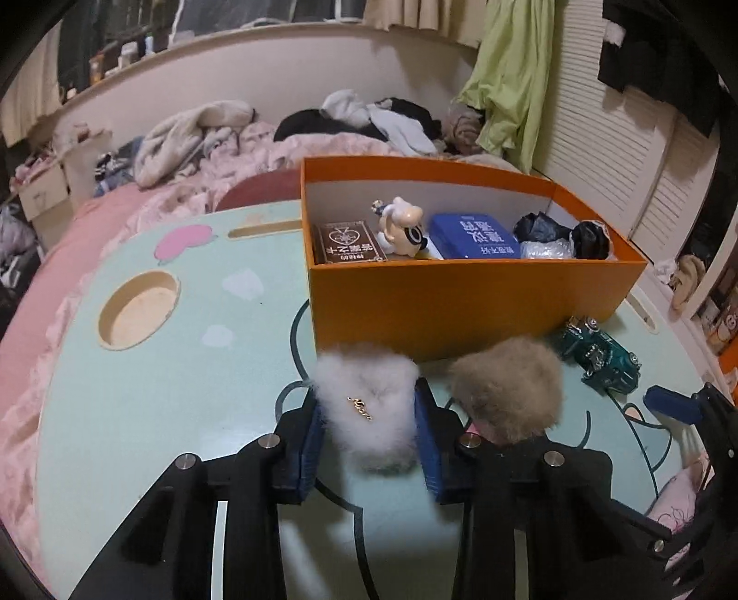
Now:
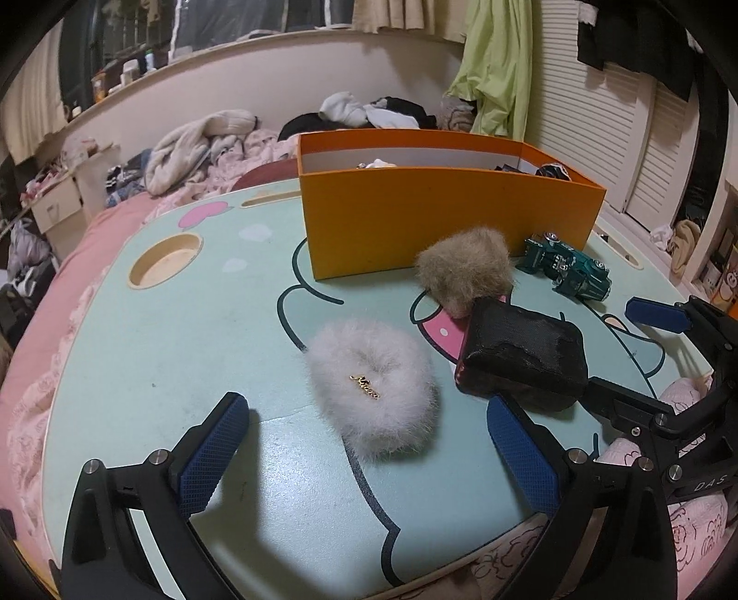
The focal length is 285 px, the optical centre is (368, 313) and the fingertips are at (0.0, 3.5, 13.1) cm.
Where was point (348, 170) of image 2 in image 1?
[368, 264]
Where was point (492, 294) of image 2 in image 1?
[536, 433]
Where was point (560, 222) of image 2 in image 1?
[597, 299]
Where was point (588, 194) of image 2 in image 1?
[631, 271]
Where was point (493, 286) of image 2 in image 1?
[542, 428]
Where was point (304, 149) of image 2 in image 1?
[308, 176]
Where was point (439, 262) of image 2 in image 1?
[485, 391]
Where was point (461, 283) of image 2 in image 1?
[507, 422]
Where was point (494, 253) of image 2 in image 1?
[551, 393]
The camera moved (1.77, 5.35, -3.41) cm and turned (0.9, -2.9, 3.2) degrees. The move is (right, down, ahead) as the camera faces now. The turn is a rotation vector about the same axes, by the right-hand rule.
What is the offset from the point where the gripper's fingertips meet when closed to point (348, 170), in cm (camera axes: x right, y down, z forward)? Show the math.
Match in image 1: (368, 264)
Lens distortion: too large to triangulate
Depth ≈ 12.3 cm
Right of the camera ≈ -0.9 cm
Down from the camera ≈ -6.8 cm
Offset = (right, down, depth) − fingertips = (-0.9, -6.8, 12.3) − (0.0, 3.5, 13.1) = (-0.9, -10.3, -0.8) cm
Is that point where the fingertips would close? no
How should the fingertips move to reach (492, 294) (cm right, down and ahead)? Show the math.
Match in image 1: (536, 433)
Lens distortion: too large to triangulate
Depth ≈ 12.0 cm
Right of the camera ≈ 5.6 cm
Down from the camera ≈ -0.9 cm
Offset = (right, down, depth) − fingertips = (5.6, -0.9, 12.0) − (0.0, 3.5, 13.1) = (5.6, -4.4, -1.1) cm
Is that point where the fingertips would close? no
